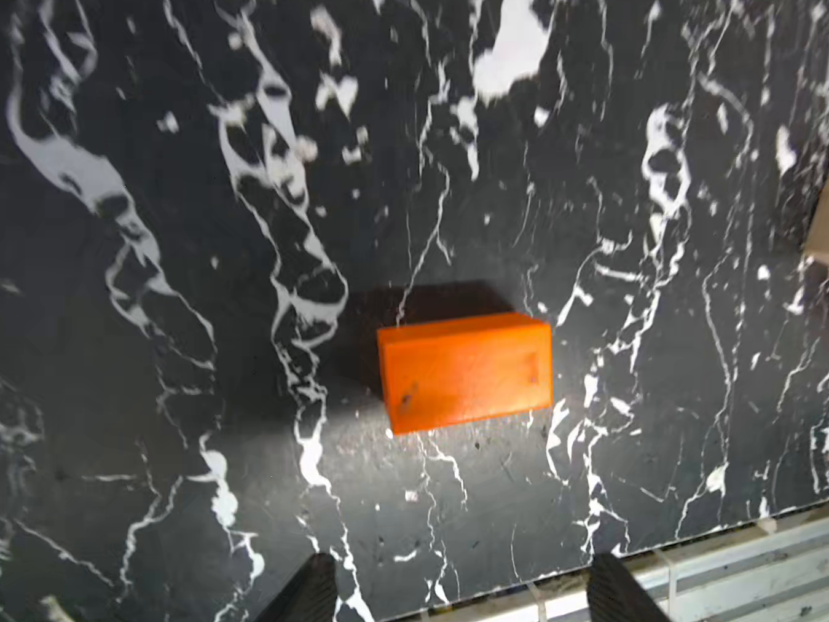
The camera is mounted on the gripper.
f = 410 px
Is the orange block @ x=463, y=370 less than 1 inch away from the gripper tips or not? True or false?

false

